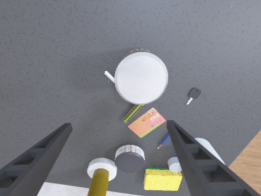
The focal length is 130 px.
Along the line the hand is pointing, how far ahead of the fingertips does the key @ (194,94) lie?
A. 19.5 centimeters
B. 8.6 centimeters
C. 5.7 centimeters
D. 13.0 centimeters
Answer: A. 19.5 centimeters
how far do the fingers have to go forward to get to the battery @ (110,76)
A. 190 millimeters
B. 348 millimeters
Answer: A. 190 millimeters
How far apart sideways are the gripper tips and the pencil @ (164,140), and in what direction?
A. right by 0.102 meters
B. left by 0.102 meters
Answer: A. right by 0.102 meters
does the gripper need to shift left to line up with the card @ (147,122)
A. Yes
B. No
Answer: B. No
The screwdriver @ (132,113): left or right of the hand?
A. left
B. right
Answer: B. right
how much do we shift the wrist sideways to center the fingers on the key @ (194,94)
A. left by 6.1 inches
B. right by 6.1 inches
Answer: B. right by 6.1 inches
